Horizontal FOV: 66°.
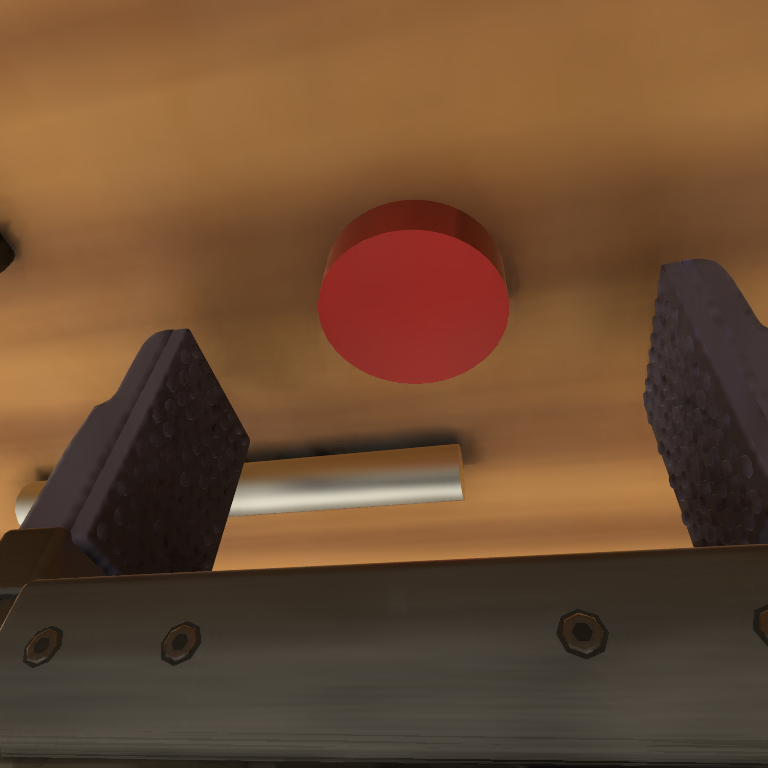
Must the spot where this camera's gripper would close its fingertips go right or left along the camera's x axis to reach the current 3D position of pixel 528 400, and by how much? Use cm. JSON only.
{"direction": "right", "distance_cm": 3.0}

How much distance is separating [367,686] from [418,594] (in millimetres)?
11

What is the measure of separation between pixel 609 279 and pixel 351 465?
0.274 feet

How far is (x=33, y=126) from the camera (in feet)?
0.374

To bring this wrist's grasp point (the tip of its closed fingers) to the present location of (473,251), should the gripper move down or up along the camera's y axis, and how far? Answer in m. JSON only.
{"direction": "up", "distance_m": 0.021}

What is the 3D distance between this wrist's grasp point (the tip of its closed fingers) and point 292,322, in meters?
0.035

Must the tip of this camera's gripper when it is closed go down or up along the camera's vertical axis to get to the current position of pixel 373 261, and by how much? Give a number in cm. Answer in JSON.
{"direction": "up", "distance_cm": 2.0}

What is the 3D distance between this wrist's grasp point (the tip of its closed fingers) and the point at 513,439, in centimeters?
5.0

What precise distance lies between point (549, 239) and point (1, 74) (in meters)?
0.109

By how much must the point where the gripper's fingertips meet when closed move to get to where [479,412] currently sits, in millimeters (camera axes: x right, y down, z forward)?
(18, 12, 30)

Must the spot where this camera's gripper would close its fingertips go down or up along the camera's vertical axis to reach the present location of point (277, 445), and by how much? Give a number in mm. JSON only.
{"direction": "down", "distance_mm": 22}

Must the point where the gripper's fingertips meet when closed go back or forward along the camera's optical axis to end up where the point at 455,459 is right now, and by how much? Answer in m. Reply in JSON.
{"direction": "forward", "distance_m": 0.030}

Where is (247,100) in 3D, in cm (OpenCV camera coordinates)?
(-2.5, -5.2, 10.8)

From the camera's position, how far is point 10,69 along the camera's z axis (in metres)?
0.107

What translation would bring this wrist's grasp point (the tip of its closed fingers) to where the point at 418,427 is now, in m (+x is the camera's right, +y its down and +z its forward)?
(0.001, 0.016, 0.036)

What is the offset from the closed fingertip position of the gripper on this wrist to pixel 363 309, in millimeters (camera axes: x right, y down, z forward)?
(-13, -12, -7)

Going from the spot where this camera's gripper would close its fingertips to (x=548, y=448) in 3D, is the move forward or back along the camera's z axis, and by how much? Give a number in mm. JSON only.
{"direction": "forward", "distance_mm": 39}

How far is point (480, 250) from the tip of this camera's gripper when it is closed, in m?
0.029

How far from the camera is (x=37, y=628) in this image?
0.072 meters

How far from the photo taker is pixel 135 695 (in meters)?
0.063
